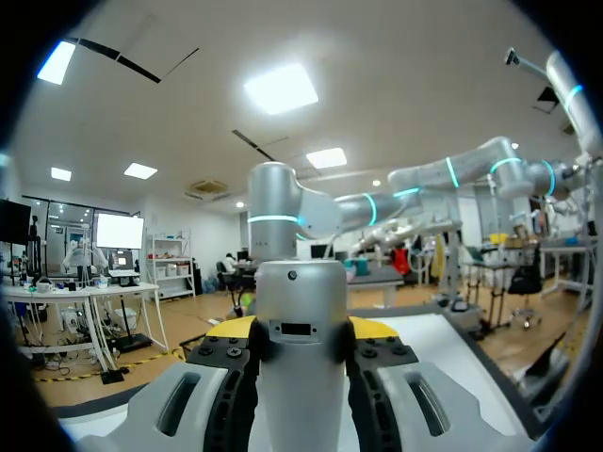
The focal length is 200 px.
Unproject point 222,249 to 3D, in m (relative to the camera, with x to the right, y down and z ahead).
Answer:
(-2.451, 0.476, 5.515)

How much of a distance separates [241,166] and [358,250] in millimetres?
2673

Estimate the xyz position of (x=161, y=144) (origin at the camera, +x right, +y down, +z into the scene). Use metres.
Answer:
(-2.118, -1.297, 2.144)

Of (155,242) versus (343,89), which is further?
(155,242)

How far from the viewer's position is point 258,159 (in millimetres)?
3195

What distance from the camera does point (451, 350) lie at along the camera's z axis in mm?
311

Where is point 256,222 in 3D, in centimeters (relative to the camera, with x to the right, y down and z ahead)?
(-9.1, -1.9, 35.8)

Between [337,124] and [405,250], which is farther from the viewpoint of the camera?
[405,250]

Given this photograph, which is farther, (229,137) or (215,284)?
(215,284)

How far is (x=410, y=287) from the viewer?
3998mm

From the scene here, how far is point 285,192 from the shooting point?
365 millimetres

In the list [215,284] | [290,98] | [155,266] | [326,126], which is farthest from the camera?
[215,284]

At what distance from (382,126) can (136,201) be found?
19.128 ft

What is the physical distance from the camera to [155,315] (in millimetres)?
2489

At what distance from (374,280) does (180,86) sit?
263.7 centimetres

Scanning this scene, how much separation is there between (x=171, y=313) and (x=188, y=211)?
2920mm

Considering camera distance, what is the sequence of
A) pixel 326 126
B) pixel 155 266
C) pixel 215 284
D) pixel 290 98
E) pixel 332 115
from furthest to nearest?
pixel 215 284, pixel 155 266, pixel 326 126, pixel 332 115, pixel 290 98

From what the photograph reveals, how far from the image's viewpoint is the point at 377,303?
302.8 cm

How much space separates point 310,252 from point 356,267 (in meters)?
3.075

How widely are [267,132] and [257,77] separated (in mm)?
992

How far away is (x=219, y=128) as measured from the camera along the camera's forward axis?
2174mm

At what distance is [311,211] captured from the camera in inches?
17.77

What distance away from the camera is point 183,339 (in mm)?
1850
